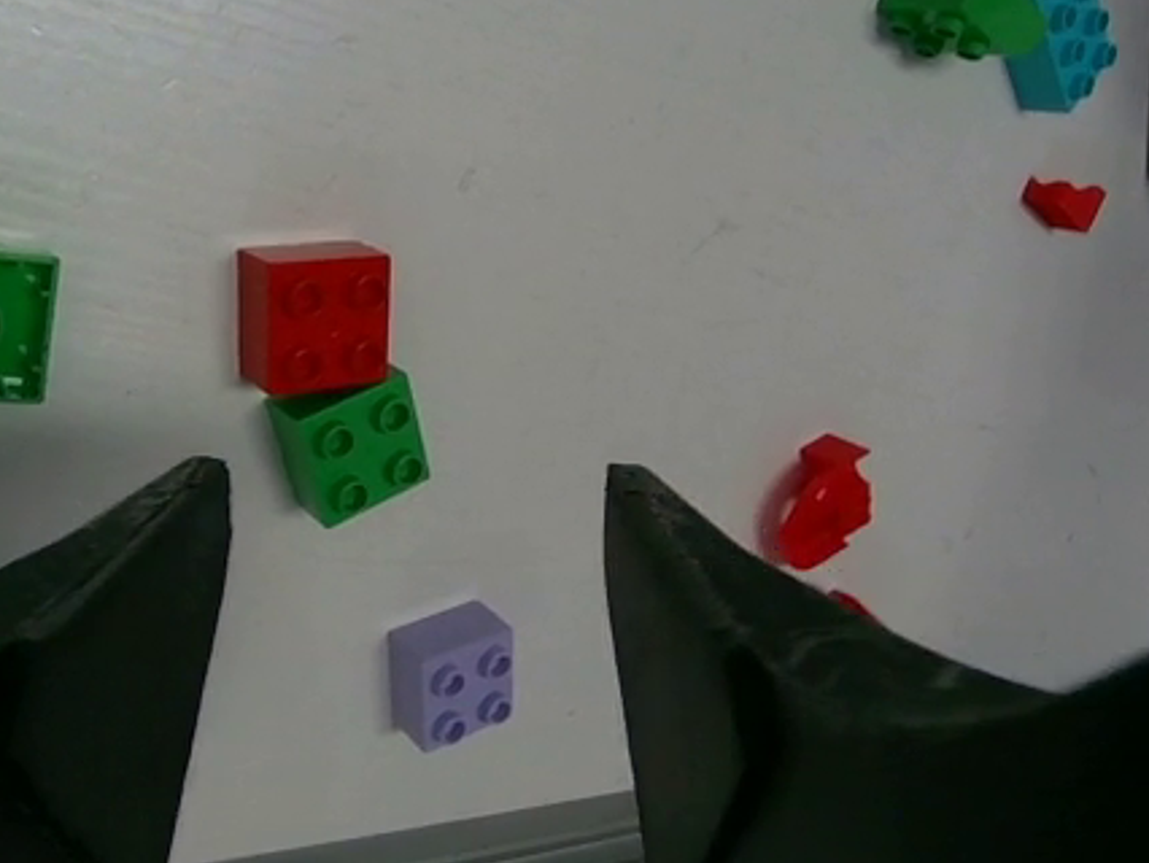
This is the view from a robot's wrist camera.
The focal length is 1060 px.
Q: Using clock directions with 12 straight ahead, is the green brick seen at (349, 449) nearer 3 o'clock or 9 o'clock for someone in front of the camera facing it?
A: 3 o'clock
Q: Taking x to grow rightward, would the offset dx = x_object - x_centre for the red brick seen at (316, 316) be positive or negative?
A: negative
